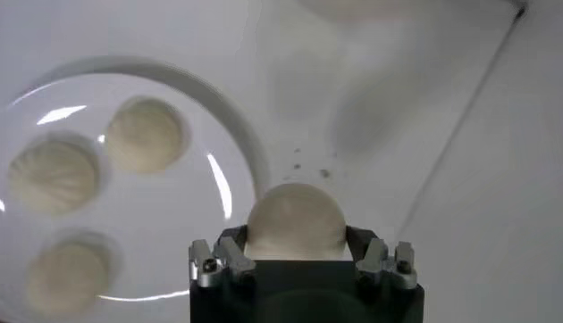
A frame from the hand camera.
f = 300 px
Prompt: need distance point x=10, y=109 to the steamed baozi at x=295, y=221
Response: In the real scene, point x=10, y=109 and the steamed baozi at x=295, y=221 are separated by 0.322 m, point to point.

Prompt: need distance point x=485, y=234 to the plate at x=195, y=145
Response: In the real scene, point x=485, y=234 and the plate at x=195, y=145 are separated by 0.472 m, point to point.

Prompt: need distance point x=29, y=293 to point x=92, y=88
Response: In the real scene, point x=29, y=293 and point x=92, y=88 are separated by 0.250 m, point to point.

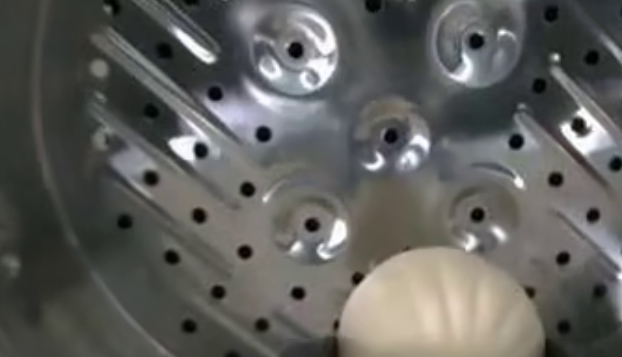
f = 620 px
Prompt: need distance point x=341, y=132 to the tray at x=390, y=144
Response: In the real scene, point x=341, y=132 and the tray at x=390, y=144 are separated by 0.020 m, point to point.

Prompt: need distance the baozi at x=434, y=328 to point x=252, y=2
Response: In the real scene, the baozi at x=434, y=328 and point x=252, y=2 are separated by 0.142 m, point to point.

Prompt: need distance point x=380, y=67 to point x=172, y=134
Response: In the real scene, point x=380, y=67 and point x=172, y=134 are separated by 0.089 m, point to point.

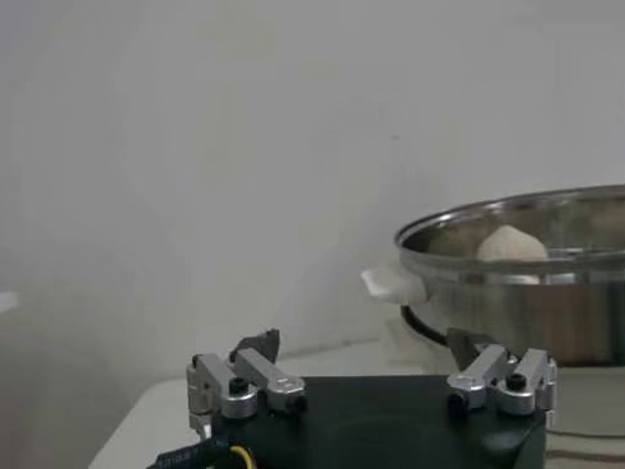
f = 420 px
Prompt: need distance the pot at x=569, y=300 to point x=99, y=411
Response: In the real scene, the pot at x=569, y=300 and point x=99, y=411 are separated by 0.758 m, point to point.

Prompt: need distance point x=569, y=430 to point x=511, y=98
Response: In the real scene, point x=569, y=430 and point x=511, y=98 are separated by 0.530 m, point to point.

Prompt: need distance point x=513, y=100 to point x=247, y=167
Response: In the real scene, point x=513, y=100 and point x=247, y=167 are separated by 0.431 m, point to point.

